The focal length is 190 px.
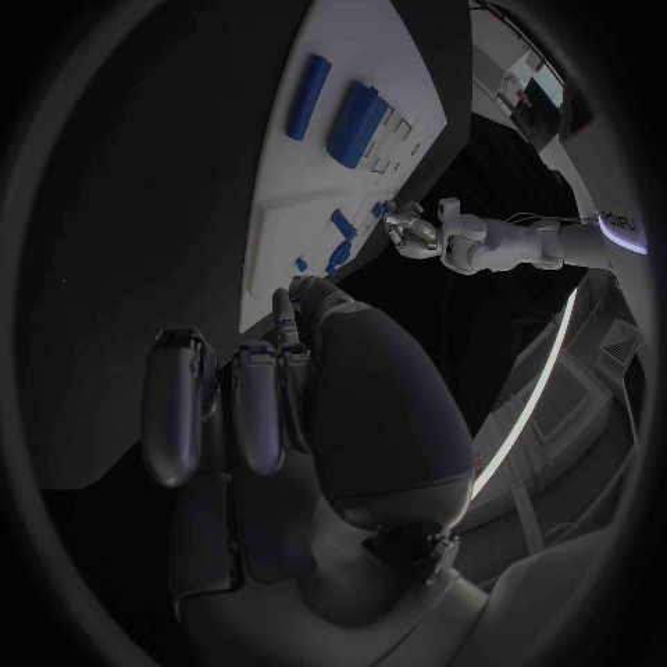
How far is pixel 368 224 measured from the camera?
0.40 meters

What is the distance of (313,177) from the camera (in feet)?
0.53

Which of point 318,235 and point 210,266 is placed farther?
point 318,235

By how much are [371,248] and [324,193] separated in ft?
1.54

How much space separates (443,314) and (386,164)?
2.693 ft

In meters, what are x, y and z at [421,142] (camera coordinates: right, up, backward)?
(0.164, 0.270, -0.240)

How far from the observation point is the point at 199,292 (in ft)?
0.52

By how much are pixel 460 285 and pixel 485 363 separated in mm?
407

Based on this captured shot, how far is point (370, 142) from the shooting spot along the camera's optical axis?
0.16 metres

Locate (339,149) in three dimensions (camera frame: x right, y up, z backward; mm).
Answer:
(9, 124, -129)

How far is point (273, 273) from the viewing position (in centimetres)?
21.8

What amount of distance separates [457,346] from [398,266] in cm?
47.0

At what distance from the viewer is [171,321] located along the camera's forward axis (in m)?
0.15

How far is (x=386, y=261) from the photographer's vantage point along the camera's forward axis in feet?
2.81

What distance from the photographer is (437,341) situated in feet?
2.86

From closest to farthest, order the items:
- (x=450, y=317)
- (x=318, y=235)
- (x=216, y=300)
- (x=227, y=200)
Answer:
(x=227, y=200), (x=216, y=300), (x=318, y=235), (x=450, y=317)

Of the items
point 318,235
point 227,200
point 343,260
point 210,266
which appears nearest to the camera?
point 227,200

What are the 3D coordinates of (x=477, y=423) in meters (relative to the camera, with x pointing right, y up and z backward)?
(0.927, -0.452, -0.899)

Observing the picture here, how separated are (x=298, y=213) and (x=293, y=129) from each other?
0.08m

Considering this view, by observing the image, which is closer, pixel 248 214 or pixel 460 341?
pixel 248 214

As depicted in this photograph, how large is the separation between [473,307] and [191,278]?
1103 millimetres

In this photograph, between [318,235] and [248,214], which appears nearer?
[248,214]

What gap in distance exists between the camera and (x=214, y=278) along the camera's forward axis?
0.17 metres
